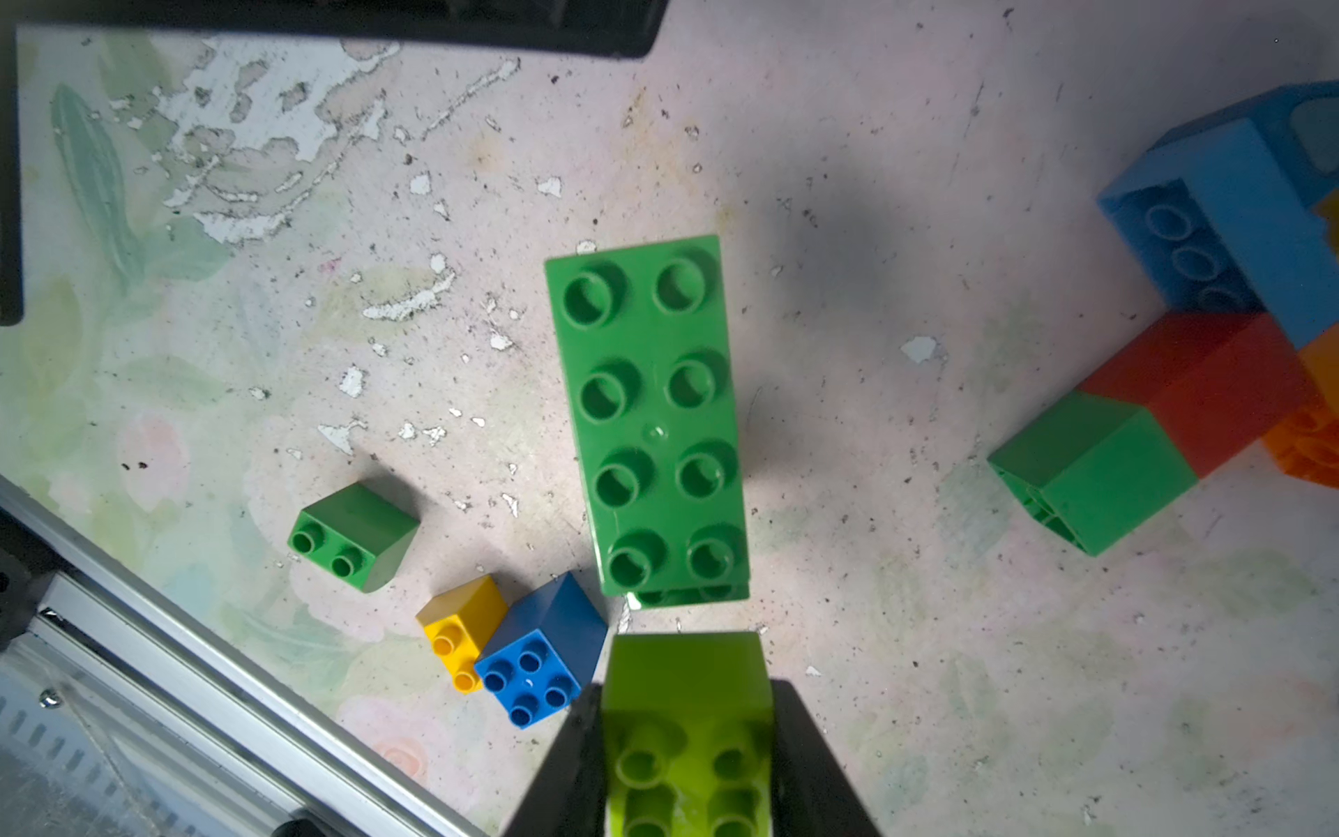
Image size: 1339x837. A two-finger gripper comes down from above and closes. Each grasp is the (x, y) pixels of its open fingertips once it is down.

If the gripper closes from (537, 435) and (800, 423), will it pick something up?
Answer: Yes

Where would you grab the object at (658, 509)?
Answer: [[560, 427], [777, 400]]

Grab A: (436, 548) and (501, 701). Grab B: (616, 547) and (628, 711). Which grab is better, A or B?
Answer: A

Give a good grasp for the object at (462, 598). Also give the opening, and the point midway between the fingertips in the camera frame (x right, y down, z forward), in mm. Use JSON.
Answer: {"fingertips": [[410, 631], [614, 636]], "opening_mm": 90, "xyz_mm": [-71, 80, 203]}

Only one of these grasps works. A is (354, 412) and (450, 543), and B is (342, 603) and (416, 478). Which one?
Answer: B

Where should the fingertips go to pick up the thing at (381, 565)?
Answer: [[316, 473], [409, 598]]

